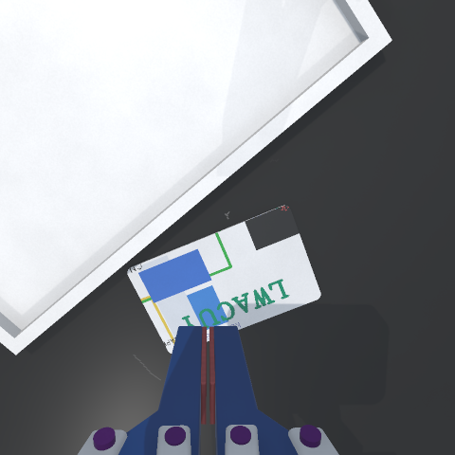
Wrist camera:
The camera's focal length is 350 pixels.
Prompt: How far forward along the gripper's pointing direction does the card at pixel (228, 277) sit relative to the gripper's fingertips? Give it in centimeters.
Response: 5.5 cm

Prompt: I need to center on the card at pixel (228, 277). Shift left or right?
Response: right

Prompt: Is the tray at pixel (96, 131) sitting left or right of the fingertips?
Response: left

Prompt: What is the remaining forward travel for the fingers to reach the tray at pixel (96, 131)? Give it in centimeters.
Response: 5.1 cm

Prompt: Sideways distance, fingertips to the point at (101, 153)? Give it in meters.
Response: left by 0.047 m

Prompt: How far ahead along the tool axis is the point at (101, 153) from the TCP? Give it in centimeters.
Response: 5.1 cm

